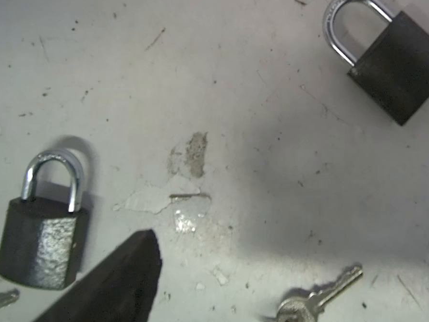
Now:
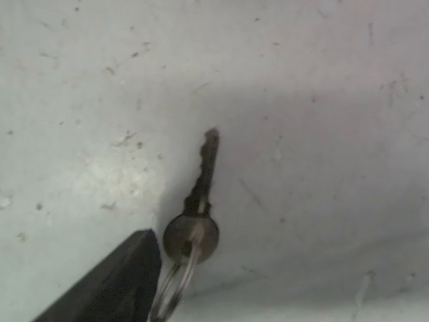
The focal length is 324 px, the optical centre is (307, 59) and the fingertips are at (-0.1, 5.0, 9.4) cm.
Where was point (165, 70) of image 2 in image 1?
[339, 184]
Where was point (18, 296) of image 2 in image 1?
out of view
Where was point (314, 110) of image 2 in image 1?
out of view
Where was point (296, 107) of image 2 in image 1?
out of view
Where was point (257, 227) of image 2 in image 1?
[412, 318]
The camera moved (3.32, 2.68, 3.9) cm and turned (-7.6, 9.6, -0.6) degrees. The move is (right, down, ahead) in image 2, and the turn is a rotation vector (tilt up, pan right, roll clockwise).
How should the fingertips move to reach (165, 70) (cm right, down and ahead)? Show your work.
Match in image 1: (339, 184)
Lens distortion: small
Without the rotation = (339, 184) rotated by (7.6, -9.6, 0.6) degrees = (283, 137)
Parallax in x = 283 - 165 = 118 px
Pixels from centre = 283 - 307 = -24 px
Depth = (focal length * move right - pixels from centre * move ahead) / parallax = (324 * 3.32 - (-24) * 3.9) / 118 = (1075.68 - (-93.6)) / 118 = 1169.28 / 118 = 9.9 cm
Right of the camera = (x - centre x) * depth / focal length = (165 - 307) * 9.9 / 324 = -4.3 cm
Down from the camera = (y - centre y) * depth / focal length = (70 - 59) * 9.9 / 324 = 0.3 cm
Offset = (right, down, depth) - fingertips = (-4.3, 0.3, 9.9) - (-0.1, 5.0, 9.4) = (-4.2, -4.7, 0.5) cm
Between the fingers? no
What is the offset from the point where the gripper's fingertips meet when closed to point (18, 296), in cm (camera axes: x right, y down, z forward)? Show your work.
Match in image 1: out of view, so can't triangulate
Depth ≈ 10.0 cm
Right of the camera ≈ -8.9 cm
Down from the camera ≈ 6.8 cm
Offset = (right, down, depth) - fingertips = (-8.9, 6.8, 10.0) - (-0.1, 5.0, 9.4) = (-8.8, 1.8, 0.6) cm
Between the fingers? no
